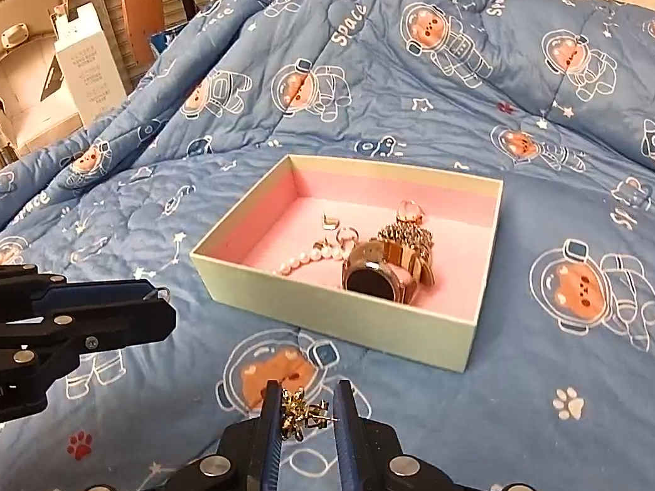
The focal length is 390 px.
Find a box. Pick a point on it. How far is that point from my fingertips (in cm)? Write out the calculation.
Where the fingertips would meet: at (308, 398), depth ~ 12.9 cm
Box: at (273, 225), depth ~ 35.3 cm
Ahead = object depth - fingertip depth = 35.3 - 12.9 = 22.4 cm
Right of the fingertips ~ -3.0 cm
Down from the fingertips ~ -9.8 cm
Straight-line distance = sqrt(ahead**2 + right**2 + down**2) = sqrt(22.4**2 + (-3.0)**2 + (-9.8)**2) = 24.6 cm
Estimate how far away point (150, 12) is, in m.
0.82
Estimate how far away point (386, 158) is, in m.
0.41
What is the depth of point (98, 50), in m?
0.60
